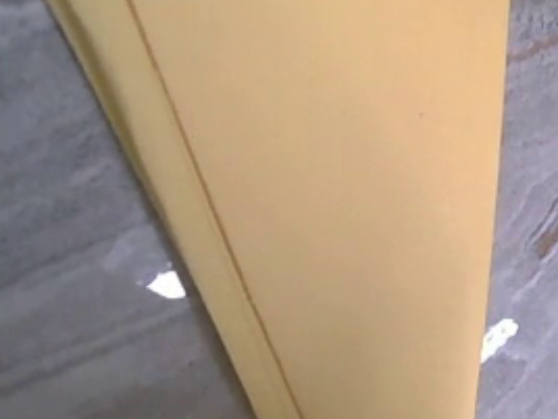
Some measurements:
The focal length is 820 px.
3D dist pixel <354, 357> to pixel <531, 247>: 1 inch.
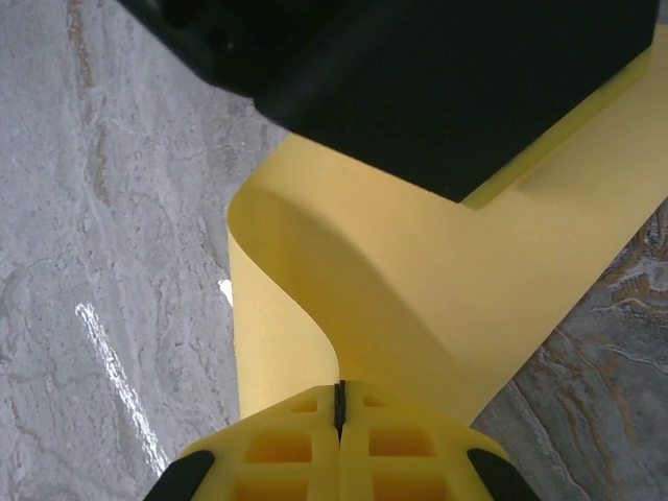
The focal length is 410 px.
3D dist pixel <641, 421> to pixel <553, 119>: 3 inches.
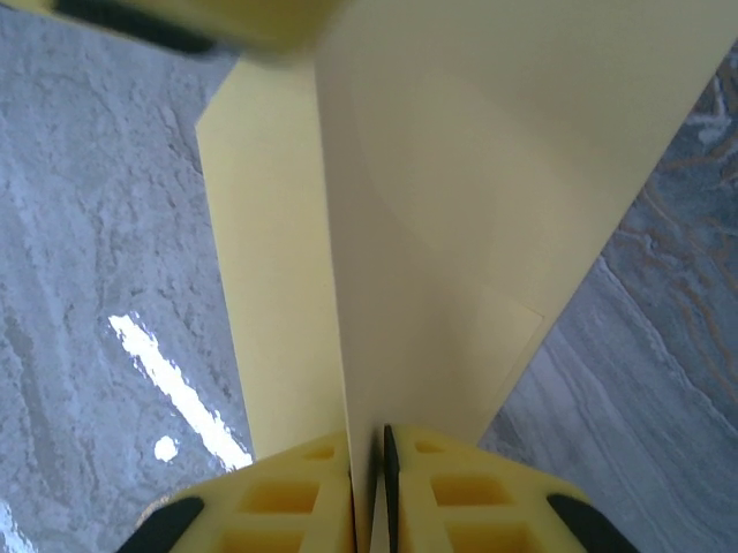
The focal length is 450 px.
3D dist pixel <383, 206> to pixel <524, 429>: 2 inches.
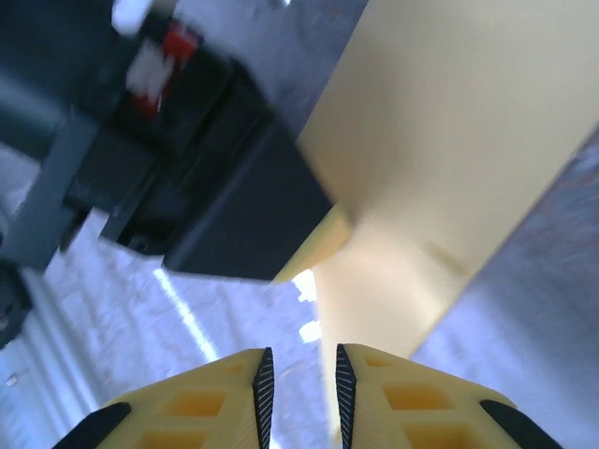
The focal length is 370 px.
3D dist pixel <477, 394> to pixel <565, 78>: 4 inches.
